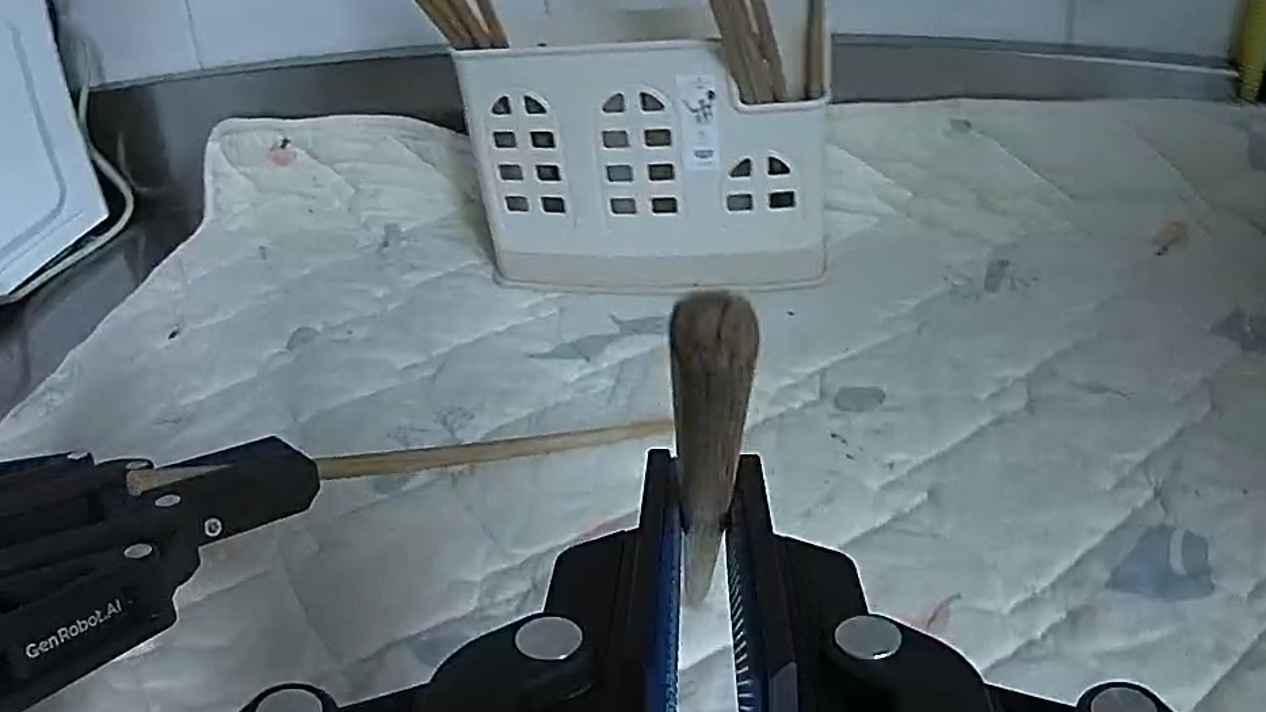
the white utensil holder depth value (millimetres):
430
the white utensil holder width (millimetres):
188
